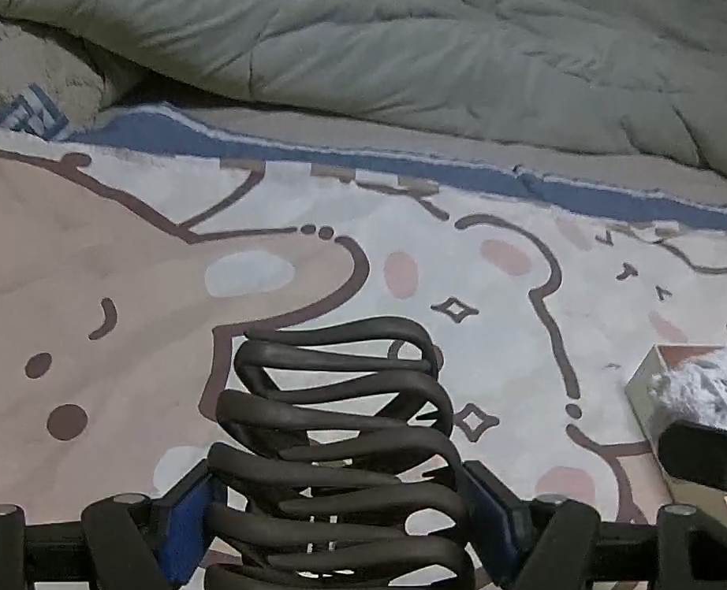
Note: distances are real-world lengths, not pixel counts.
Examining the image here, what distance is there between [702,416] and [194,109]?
602 mm

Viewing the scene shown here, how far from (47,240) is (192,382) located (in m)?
0.168

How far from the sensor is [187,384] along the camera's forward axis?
342mm

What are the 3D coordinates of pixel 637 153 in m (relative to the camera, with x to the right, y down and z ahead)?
(0.407, -0.215, 0.794)

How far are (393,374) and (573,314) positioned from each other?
1.200 feet

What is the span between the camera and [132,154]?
461mm

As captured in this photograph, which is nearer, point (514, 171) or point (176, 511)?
point (176, 511)

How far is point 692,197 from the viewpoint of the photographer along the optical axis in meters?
0.736

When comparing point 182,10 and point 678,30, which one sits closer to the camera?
point 182,10

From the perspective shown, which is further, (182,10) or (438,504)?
(182,10)

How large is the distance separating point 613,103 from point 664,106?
9.9 cm

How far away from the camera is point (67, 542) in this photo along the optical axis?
8.3 centimetres

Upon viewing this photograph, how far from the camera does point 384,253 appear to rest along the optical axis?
463 mm

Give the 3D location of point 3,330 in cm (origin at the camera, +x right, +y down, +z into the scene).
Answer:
(-23.4, 2.0, 33.2)

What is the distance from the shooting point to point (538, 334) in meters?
0.439

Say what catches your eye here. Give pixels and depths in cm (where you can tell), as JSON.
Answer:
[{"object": "cartoon bear blanket", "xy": [68, 265], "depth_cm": 38.7}, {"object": "white box", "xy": [651, 384]}]

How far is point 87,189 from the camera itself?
0.430 meters

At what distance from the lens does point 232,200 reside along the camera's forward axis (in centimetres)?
47.3
